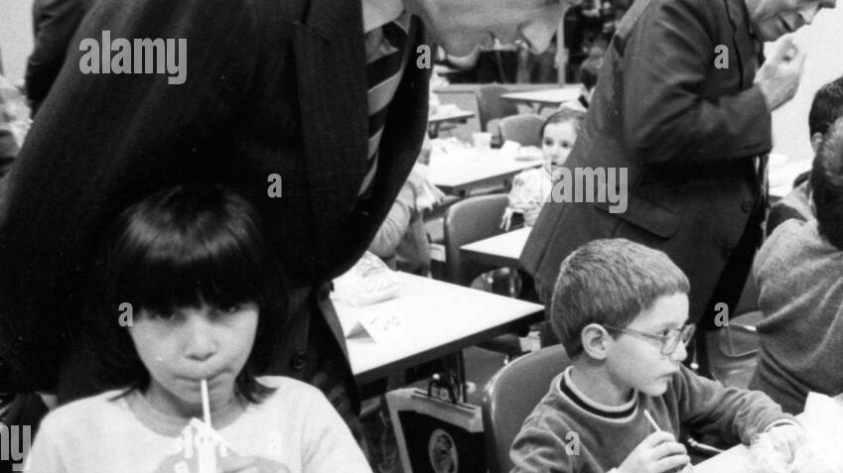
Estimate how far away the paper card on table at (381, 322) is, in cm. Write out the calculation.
Edges: (353, 321), (405, 321)
True size ~ 11.1 cm
Size in the image = 405 - 353 = 52 px
Focal length ~ 1030 px
Distance = focal length * true size / size in the image = 1030 * 11.1 / 52 = 219.9 cm
